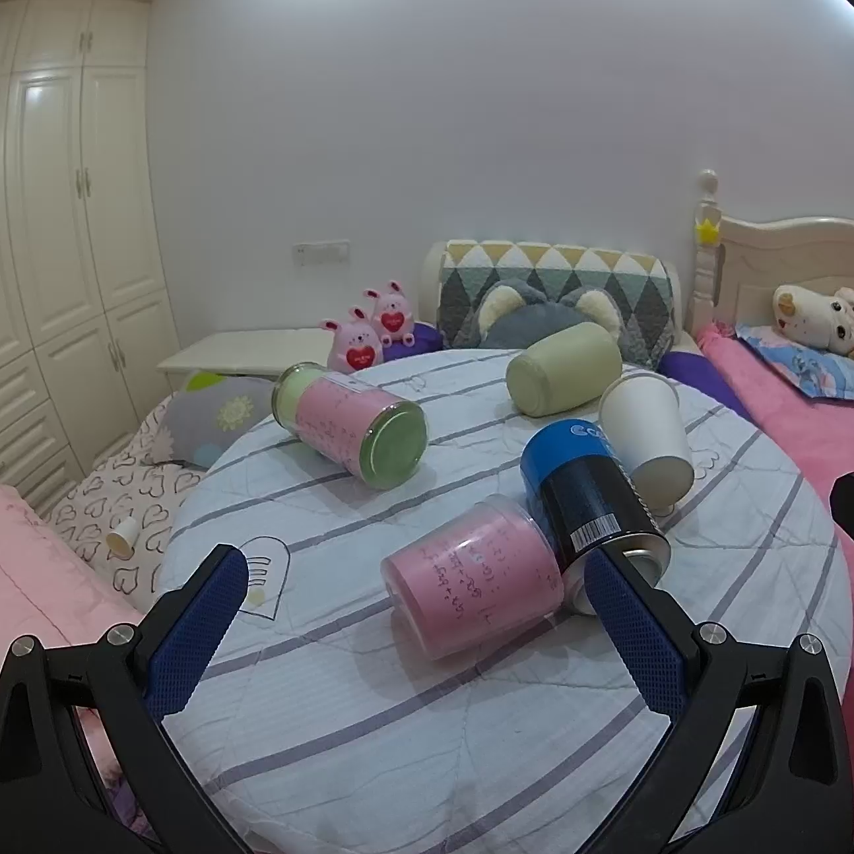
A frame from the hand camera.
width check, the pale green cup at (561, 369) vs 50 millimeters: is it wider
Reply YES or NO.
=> YES
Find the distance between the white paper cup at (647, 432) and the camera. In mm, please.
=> 241
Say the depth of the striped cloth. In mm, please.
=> 140
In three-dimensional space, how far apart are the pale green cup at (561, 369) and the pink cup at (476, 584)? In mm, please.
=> 244
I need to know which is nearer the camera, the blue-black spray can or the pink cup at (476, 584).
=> pink cup
